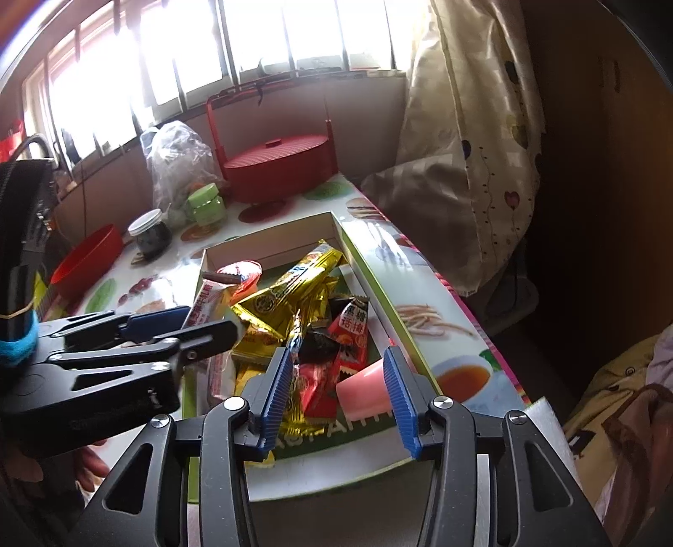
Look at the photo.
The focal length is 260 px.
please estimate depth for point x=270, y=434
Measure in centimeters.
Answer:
Close to 7.3 cm.
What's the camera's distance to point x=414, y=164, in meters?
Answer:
About 0.539 m.
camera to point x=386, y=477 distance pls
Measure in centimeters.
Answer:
About 11.2 cm.
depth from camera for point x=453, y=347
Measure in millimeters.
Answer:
Maybe 170 mm.
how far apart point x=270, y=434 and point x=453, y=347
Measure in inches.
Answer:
~5.7 in
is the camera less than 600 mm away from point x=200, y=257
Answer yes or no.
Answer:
yes
